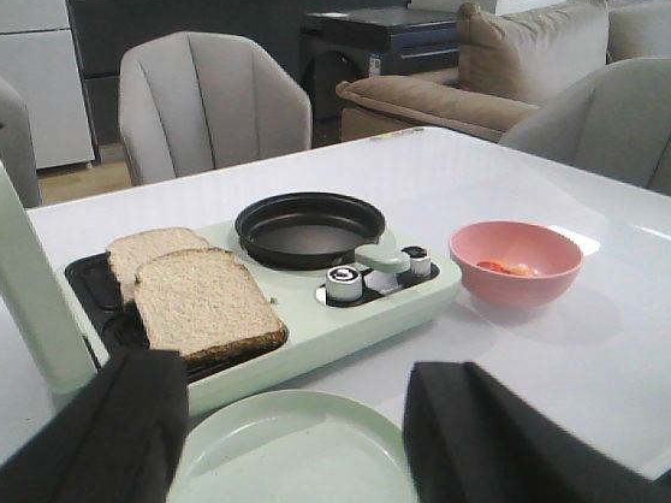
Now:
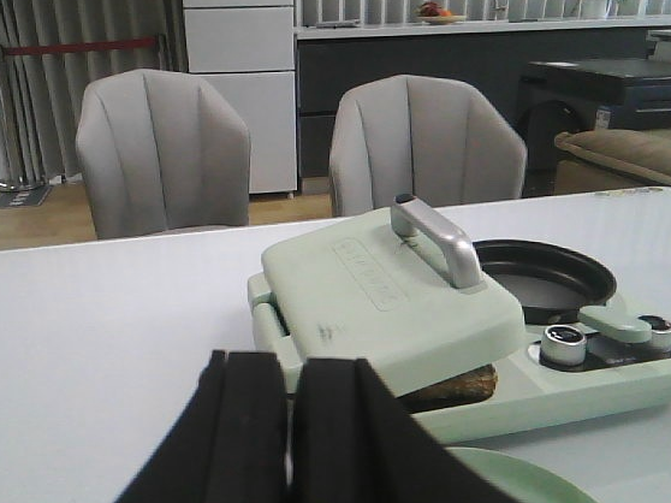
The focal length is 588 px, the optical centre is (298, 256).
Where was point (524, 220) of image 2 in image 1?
[312, 171]
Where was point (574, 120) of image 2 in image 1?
[351, 69]
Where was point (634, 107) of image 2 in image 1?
[399, 54]
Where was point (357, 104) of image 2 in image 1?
[140, 65]
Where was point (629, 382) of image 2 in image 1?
[399, 306]
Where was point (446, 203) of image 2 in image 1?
[243, 160]
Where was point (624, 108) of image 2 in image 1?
[391, 55]
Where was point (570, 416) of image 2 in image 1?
[356, 346]
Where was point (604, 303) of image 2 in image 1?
[377, 241]
